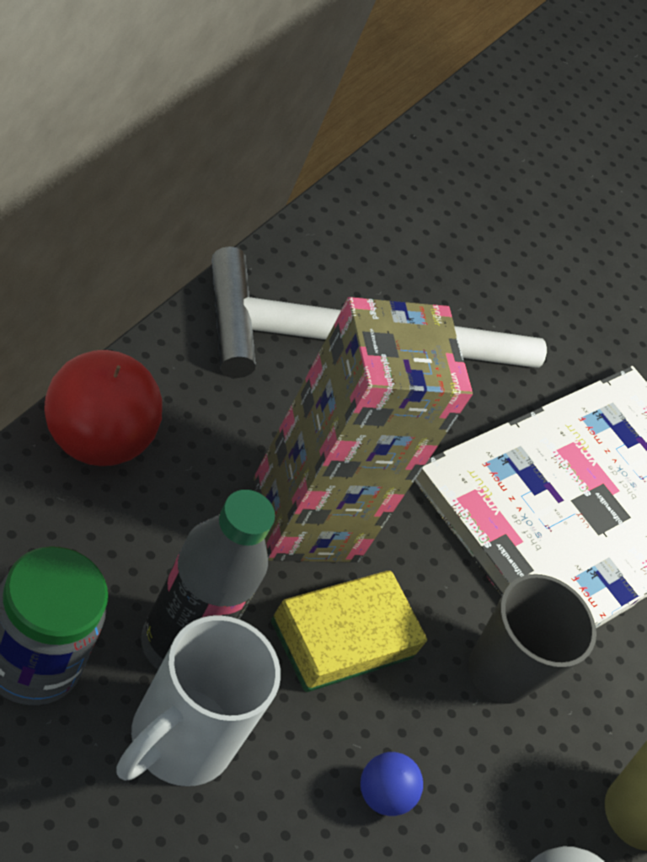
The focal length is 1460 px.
Measure the cup at (539, 630) to the hammer at (318, 322), straight line.
[A] 14 cm
[B] 30 cm
[C] 61 cm
[D] 7 cm
[B]

Report the depth value at the mug at (216, 683).
[A] 93 cm
[B] 204 cm
[A]

300 cm: is the spot at (210, 385) farther than that from the camera?
[A] No
[B] Yes
[A]

Work out which of the spot at (499, 530) and the box at (361, 428) is closer to the camera.
[A] the spot at (499, 530)
[B] the box at (361, 428)
[B]

